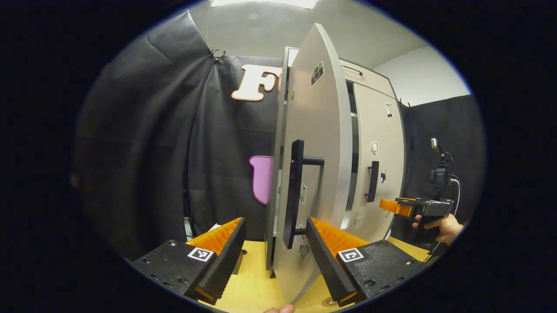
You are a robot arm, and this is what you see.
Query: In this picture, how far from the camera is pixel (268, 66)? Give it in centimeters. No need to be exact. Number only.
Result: 71
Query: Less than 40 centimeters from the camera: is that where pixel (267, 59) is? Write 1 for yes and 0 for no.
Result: 0
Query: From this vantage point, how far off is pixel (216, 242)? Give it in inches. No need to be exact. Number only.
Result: 3
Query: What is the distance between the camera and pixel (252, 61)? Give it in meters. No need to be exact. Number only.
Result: 0.69
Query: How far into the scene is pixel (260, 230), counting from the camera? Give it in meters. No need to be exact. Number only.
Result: 0.68
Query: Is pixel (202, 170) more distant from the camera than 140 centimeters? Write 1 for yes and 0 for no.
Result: 0
